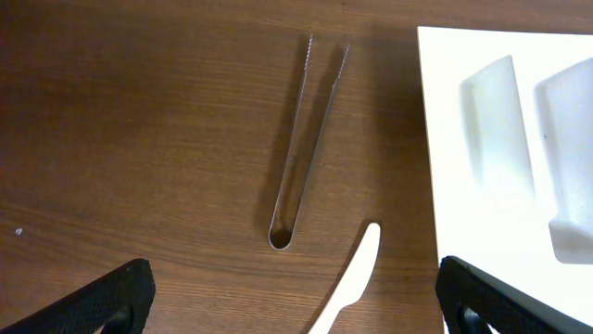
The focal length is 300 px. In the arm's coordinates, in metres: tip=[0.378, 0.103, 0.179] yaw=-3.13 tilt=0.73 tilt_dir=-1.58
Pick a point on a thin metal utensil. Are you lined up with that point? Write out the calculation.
Thin metal utensil: at (283, 240)
Spot straight below the gripper: (290, 259)
Gap right in the image ≈ -0.007 m
Gap up in the image ≈ 0.017 m
Image right, in the arm's axes = (cos(yaw), sin(yaw)) = (cos(-3.13), sin(-3.13)) = (-1.000, -0.012)
Image up, in the arm's axes = (-sin(yaw), cos(yaw)) = (0.012, -1.000)
Move = gap right × image right + gap up × image up = -0.007 × (-1.000, -0.012) + 0.017 × (0.012, -1.000) = (0.007, -0.017) m
New position = tip + move = (0.378, 0.103) + (0.007, -0.017) = (0.385, 0.086) m
Length of the move = √(0.007² + (-0.017)²) = 0.018 m
Lined up (within 0.02 m)? 0.018 < 0.02, so yes
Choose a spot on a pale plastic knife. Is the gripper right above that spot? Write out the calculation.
Pale plastic knife: at (346, 295)
Spot straight below the gripper: (290, 259)
Gap right in the image ≈ 0.052 m
Gap up in the image ≈ -0.031 m
Image right, in the arm's axes = (cos(yaw), sin(yaw)) = (cos(-3.13), sin(-3.13)) = (-1.000, -0.012)
Image up, in the arm's axes = (-sin(yaw), cos(yaw)) = (0.012, -1.000)
Move = gap right × image right + gap up × image up = 0.052 × (-1.000, -0.012) + (-0.031) × (0.012, -1.000) = (-0.052, 0.030) m
New position = tip + move = (0.378, 0.103) + (-0.052, 0.030) = (0.326, 0.133) m
Length of the move = √((-0.052)² + 0.030²) = 0.060 m
Lined up (within 0.02 m)? 0.060 ≥ 0.02, so no
